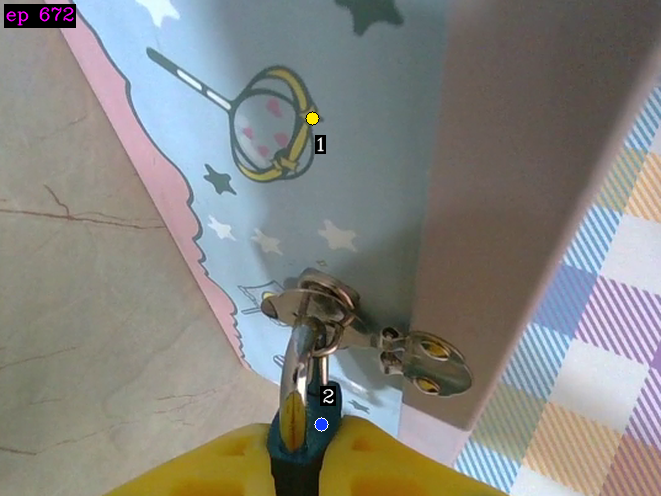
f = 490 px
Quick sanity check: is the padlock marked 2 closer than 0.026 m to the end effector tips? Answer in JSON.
{"estimate": true}
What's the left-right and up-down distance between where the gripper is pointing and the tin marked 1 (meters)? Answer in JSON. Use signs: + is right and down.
{"right_m": 0.002, "down_m": -0.063}
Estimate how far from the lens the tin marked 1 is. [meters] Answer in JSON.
{"estimate_m": 0.059}
